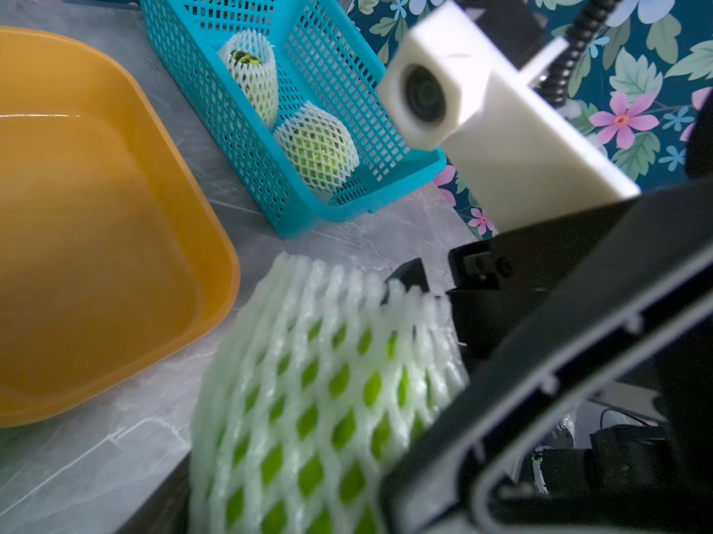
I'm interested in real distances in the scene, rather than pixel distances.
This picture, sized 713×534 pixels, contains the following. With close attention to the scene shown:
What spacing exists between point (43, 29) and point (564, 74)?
0.449 m

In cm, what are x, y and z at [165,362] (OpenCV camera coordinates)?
(-14.8, 6.9, 22.3)

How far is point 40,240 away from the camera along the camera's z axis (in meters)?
0.208

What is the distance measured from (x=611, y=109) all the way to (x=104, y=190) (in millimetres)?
655

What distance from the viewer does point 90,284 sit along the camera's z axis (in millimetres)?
215

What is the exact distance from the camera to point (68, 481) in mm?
170

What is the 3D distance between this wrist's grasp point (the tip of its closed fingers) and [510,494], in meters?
0.057

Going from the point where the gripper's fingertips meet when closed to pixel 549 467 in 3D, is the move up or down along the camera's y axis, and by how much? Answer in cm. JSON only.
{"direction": "down", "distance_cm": 19.2}

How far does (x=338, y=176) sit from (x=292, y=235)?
8.2cm

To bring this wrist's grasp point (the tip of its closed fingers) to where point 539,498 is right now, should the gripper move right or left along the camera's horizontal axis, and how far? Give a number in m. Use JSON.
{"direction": "right", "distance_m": 0.035}

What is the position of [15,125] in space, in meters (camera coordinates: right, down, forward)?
(-0.275, -0.107, 0.229)

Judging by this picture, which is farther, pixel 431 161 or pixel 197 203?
pixel 431 161

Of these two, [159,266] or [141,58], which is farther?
[141,58]

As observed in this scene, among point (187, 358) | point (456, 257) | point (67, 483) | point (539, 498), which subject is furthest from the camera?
point (187, 358)

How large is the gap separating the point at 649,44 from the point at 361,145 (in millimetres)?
399

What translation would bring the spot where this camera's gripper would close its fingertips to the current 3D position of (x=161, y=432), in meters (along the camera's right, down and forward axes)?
(-0.134, 0.059, 0.110)

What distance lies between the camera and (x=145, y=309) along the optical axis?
9.01 inches

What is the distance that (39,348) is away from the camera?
186 mm

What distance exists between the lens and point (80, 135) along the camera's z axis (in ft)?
0.829

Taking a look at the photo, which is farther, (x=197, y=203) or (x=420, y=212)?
(x=420, y=212)

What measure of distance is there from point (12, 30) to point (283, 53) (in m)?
0.337

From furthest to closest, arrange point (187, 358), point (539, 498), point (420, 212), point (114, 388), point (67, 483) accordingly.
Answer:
point (420, 212), point (187, 358), point (114, 388), point (67, 483), point (539, 498)

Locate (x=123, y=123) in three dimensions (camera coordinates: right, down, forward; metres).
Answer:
(-0.209, -0.121, 0.259)

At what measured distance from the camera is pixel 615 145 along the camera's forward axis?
48.1 cm

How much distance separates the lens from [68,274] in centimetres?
21.0

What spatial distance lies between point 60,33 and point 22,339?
11.80 inches

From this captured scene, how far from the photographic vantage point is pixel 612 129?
475 millimetres
